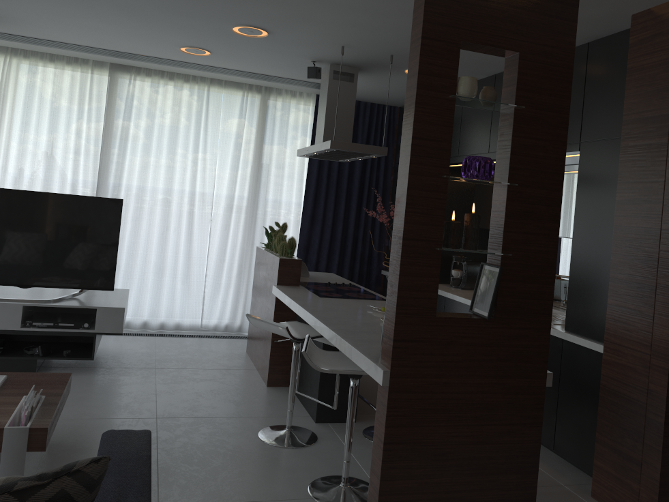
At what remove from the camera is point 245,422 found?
3855 mm

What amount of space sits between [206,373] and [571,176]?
3.16 m

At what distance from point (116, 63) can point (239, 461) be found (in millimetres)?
4014

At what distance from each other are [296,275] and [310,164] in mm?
2015

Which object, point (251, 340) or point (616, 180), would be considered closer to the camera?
point (616, 180)

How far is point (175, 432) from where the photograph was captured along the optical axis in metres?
3.59

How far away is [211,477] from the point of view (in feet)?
10.1

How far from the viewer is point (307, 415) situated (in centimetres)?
410

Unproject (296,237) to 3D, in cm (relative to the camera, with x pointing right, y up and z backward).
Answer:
(-39, 15, -633)

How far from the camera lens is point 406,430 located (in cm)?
246

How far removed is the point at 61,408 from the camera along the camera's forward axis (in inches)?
120

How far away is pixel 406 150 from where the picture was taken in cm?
239

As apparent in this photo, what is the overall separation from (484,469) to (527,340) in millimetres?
557

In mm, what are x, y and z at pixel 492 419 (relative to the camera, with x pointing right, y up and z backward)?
(657, -696, -2572)

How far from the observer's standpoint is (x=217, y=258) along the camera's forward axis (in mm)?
6168

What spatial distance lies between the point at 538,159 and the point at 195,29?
2765 millimetres

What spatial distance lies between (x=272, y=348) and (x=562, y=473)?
2119 millimetres

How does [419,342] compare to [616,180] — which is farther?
[616,180]

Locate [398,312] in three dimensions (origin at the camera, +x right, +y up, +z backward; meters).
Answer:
(0.25, -0.24, -2.40)

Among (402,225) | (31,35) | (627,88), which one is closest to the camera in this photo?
(402,225)

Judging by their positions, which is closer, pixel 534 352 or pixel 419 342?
pixel 419 342

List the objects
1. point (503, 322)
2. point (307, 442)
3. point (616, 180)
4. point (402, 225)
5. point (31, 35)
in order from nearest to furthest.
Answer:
point (402, 225)
point (503, 322)
point (616, 180)
point (307, 442)
point (31, 35)

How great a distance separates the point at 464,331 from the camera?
250 cm
